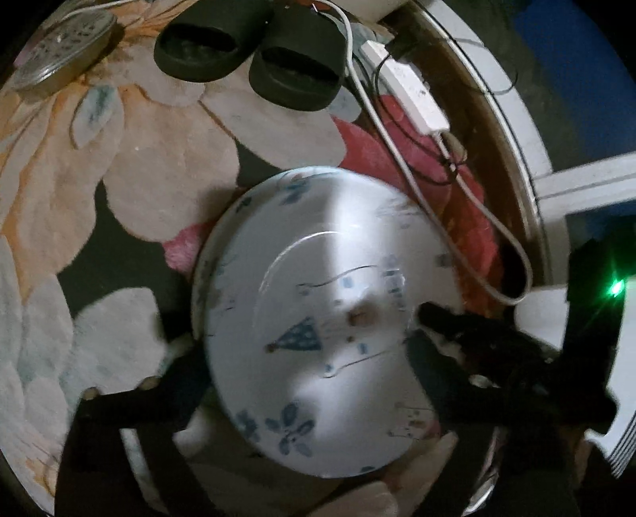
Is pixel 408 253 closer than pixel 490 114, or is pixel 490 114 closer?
pixel 408 253

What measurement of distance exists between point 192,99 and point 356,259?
19.2cm

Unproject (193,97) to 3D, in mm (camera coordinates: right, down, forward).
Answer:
(-107, -144, 154)

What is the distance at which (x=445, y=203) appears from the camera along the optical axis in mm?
307

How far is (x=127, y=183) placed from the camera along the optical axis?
0.13 m

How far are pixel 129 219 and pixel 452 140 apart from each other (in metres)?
0.50

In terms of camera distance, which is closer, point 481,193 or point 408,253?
point 408,253

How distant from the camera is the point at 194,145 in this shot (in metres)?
0.15

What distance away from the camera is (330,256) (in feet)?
0.52

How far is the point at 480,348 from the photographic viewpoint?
114 millimetres

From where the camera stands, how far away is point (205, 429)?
0.444 ft

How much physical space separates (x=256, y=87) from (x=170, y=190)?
0.12 metres

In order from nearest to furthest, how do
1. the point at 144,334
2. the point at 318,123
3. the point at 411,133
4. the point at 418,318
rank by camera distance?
the point at 144,334, the point at 418,318, the point at 318,123, the point at 411,133

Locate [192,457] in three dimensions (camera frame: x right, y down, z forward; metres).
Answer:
(-0.095, 0.146, 0.124)

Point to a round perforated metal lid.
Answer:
[59, 47]

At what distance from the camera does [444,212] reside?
0.993 feet

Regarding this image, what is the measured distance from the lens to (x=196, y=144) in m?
0.15

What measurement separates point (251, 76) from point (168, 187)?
13.4 centimetres
